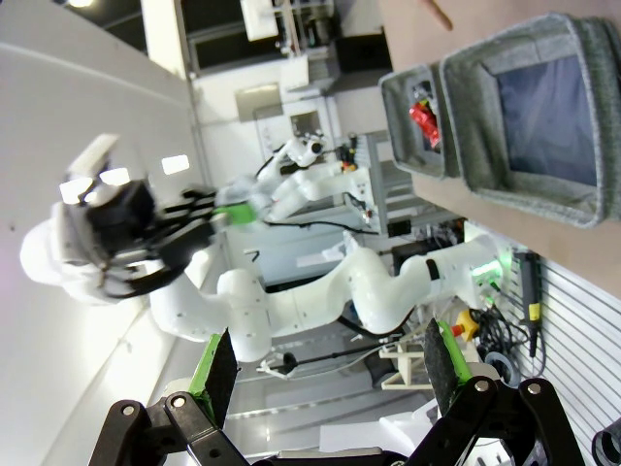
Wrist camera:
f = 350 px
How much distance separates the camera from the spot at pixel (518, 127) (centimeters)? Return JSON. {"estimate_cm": 44.7}
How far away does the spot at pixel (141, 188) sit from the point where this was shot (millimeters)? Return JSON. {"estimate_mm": 352}
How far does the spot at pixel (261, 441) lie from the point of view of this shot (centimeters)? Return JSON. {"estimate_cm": 360.7}
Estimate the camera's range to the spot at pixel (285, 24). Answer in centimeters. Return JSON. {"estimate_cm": 405.1}
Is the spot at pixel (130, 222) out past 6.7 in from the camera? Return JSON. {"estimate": true}
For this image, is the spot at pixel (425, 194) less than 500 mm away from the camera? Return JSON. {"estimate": false}
